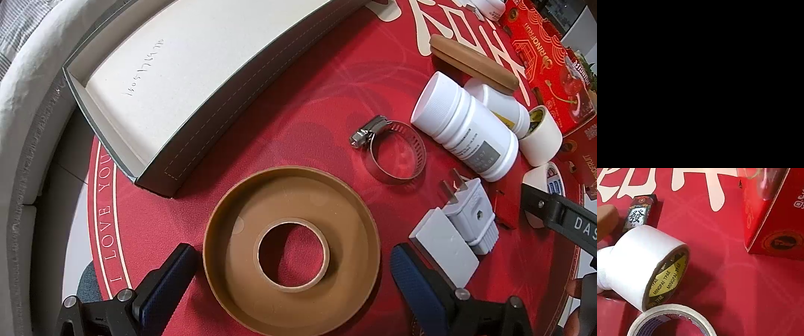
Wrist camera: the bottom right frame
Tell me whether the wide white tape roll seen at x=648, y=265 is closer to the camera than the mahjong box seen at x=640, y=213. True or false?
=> true
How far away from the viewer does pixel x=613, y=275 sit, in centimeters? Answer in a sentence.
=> The depth of pixel x=613, y=275 is 8.0 cm.
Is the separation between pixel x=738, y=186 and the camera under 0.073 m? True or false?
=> false
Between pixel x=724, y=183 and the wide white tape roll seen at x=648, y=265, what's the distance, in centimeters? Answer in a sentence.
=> The distance separating pixel x=724, y=183 and the wide white tape roll seen at x=648, y=265 is roughly 14.2 cm.
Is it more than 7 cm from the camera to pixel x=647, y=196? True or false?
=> true
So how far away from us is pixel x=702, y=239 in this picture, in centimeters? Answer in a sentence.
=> The range from the camera to pixel x=702, y=239 is 13.9 cm.
